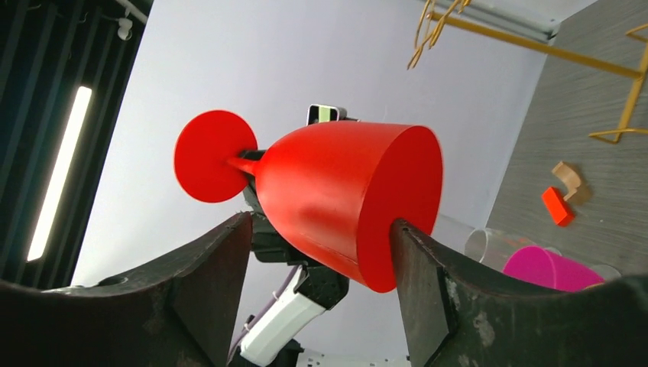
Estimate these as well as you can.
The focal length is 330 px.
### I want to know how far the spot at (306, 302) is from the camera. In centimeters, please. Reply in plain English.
The spot at (306, 302) sits 45.3 cm from the camera.

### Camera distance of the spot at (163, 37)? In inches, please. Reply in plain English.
Relative to the camera, the spot at (163, 37) sits at a depth of 31.4 in.

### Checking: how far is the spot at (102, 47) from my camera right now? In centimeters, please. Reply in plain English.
In this image, the depth of the spot at (102, 47) is roughly 194.7 cm.

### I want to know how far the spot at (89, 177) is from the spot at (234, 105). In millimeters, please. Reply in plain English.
The estimated distance from the spot at (234, 105) to the spot at (89, 177) is 1860 mm.

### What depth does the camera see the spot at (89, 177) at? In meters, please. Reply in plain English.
From the lens, the spot at (89, 177) is about 2.125 m away.

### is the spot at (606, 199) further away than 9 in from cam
yes

